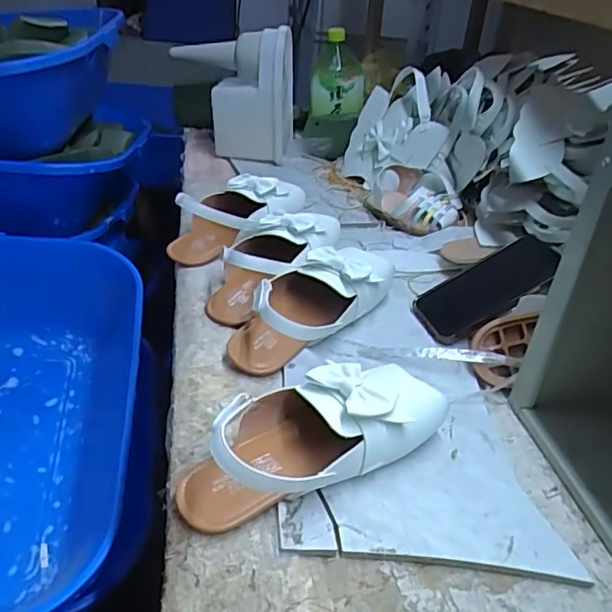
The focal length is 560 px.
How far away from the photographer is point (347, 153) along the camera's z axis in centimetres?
88.0

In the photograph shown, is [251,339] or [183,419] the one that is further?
[251,339]

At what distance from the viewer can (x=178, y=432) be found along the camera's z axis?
44.2cm

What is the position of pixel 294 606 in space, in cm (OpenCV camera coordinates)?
(-0.7, 18.4, 34.2)

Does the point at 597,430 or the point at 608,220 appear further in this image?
the point at 597,430

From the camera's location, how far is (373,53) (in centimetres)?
101.1

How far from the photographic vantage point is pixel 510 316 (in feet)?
1.73

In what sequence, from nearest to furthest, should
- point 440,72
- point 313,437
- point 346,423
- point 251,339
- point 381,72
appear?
1. point 346,423
2. point 313,437
3. point 251,339
4. point 440,72
5. point 381,72

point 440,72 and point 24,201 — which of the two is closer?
point 440,72

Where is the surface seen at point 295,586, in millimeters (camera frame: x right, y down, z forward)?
(-7, 176, 352)

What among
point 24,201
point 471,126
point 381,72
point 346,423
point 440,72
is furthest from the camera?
point 381,72

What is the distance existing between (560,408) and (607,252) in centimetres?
14.5

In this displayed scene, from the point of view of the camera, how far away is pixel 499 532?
387 mm

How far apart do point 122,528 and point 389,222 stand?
0.53 meters

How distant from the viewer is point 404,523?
38.8 centimetres

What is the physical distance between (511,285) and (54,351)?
2.415ft

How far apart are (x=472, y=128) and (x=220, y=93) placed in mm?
385

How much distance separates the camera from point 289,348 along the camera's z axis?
524 millimetres

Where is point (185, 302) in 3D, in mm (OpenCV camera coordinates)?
(-126, -4, 585)

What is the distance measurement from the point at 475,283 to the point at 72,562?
1.966ft

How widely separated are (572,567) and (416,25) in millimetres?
1242

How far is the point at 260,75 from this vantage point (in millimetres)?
837

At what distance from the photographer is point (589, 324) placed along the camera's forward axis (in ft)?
1.48
